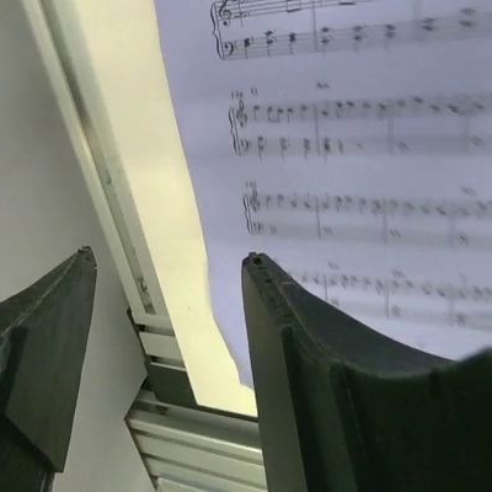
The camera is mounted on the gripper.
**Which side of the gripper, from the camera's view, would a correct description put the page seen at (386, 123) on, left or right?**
right

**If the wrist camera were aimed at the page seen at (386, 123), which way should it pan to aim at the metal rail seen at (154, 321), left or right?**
left

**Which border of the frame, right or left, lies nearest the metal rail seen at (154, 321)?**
left

